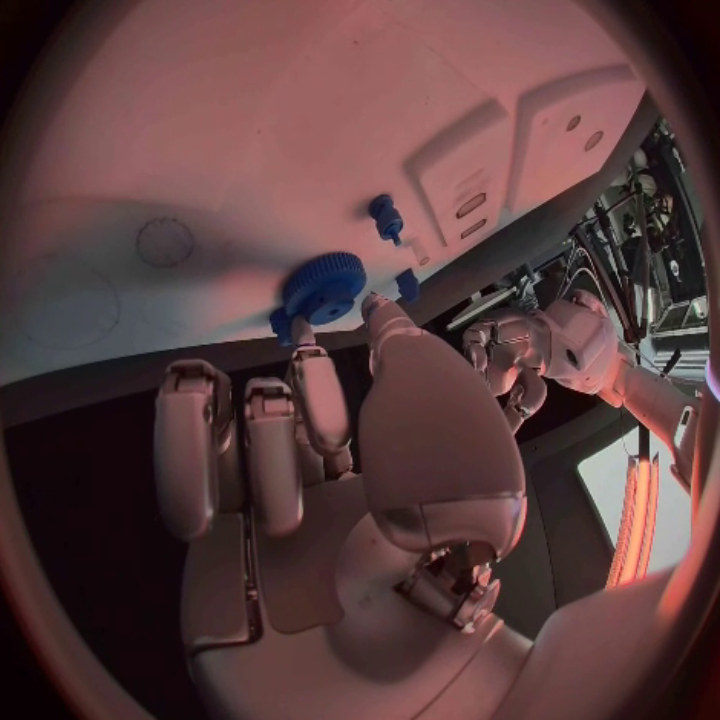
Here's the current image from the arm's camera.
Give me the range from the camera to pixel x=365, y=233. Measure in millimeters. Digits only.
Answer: 120
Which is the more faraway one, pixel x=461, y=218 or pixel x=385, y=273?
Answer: pixel x=385, y=273
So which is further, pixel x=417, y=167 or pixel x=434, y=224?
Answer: pixel x=434, y=224
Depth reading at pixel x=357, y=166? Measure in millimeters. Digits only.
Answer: 73
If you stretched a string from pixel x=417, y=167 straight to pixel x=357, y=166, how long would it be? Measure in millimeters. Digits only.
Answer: 30
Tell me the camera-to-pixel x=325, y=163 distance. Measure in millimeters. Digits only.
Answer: 66
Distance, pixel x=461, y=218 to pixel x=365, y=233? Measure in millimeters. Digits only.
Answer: 75
